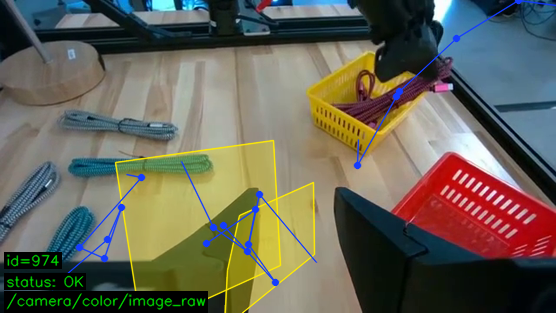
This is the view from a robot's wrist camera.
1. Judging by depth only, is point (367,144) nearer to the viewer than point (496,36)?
Yes.
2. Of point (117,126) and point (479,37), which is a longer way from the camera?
Point (479,37).
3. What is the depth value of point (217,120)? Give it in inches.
15.9 inches.
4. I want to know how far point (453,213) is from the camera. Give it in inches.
12.0 inches.
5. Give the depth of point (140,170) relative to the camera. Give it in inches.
13.4 inches.
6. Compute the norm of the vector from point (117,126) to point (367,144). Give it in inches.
12.8 inches.
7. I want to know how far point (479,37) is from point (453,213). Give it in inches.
108.8 inches.
